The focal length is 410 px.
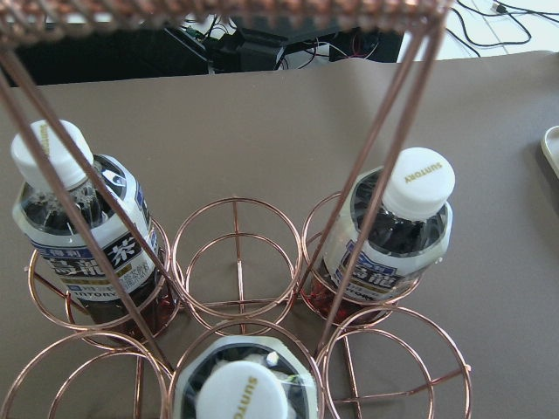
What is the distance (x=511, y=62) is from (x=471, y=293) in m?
0.366

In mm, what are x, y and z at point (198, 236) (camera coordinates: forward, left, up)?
(401, 80, -24)

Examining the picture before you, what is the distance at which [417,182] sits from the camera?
0.185 m

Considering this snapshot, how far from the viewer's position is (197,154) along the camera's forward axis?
0.451 m

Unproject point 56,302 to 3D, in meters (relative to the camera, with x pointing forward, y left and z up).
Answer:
(0.358, 0.198, -0.080)

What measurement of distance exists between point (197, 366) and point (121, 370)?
200 millimetres

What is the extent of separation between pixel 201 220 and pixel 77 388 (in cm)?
17.8

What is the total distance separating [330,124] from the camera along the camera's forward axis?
48.6 cm

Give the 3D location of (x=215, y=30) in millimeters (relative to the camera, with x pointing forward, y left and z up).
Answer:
(655, 104, 292)

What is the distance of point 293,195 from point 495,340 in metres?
0.234

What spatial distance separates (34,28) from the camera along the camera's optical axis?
0.075 metres

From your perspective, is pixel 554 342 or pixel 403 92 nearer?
pixel 554 342

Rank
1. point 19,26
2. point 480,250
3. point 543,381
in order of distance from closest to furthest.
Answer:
1. point 19,26
2. point 543,381
3. point 480,250

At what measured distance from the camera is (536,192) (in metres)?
0.452

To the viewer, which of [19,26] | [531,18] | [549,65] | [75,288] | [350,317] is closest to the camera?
[19,26]

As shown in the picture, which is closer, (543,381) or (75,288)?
(75,288)

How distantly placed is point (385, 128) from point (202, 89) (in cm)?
22.9

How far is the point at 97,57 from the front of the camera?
51.2 cm

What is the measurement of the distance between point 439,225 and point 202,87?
38.0cm

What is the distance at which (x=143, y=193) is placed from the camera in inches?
16.58

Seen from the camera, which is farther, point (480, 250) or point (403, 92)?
point (403, 92)

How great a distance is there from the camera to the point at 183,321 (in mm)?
357

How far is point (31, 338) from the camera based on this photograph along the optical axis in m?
0.342
